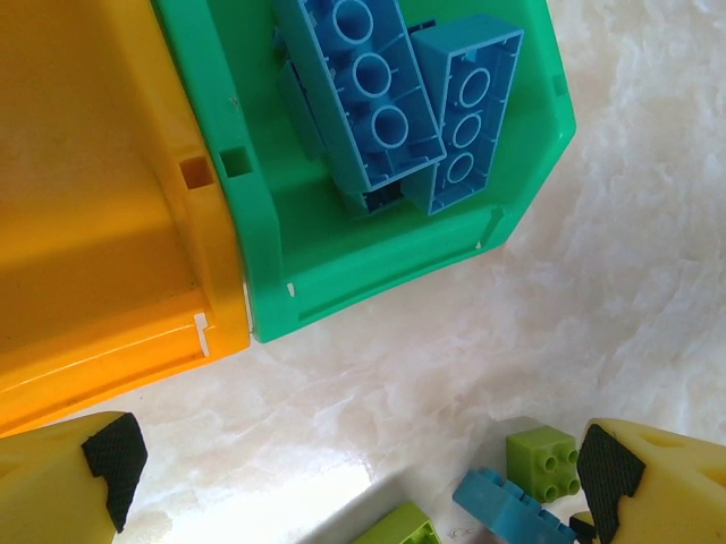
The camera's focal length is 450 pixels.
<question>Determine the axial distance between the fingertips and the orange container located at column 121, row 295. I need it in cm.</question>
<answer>8.1 cm</answer>
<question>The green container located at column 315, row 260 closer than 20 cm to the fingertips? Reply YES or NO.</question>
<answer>YES</answer>
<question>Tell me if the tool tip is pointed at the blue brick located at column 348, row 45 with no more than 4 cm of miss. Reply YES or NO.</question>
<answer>NO</answer>
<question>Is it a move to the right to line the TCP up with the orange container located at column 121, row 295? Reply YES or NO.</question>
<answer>NO</answer>
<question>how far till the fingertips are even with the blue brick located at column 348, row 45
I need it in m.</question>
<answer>0.077 m</answer>
